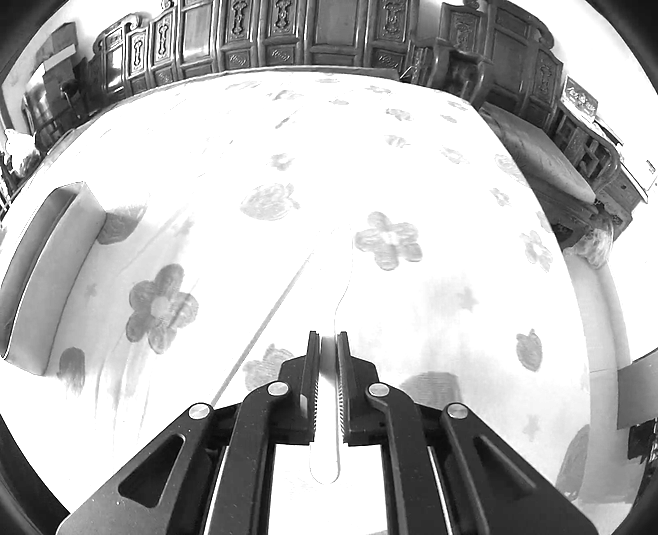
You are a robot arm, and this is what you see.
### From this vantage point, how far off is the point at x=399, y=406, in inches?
In camera coordinates, the point at x=399, y=406 has a depth of 2.7 inches.

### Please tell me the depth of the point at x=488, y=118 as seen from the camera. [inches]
From the lens, the point at x=488, y=118 is about 21.9 inches away.

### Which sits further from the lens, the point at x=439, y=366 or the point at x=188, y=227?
Out of the point at x=188, y=227 and the point at x=439, y=366, the one further from the camera is the point at x=188, y=227.

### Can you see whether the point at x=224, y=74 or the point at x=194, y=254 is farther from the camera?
In this photo, of the point at x=224, y=74 and the point at x=194, y=254, the more distant one is the point at x=224, y=74.

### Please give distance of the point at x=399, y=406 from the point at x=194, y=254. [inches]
The distance from the point at x=399, y=406 to the point at x=194, y=254 is 6.9 inches.

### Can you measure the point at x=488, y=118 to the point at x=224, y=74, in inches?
The distance from the point at x=488, y=118 to the point at x=224, y=74 is 42.7 inches.

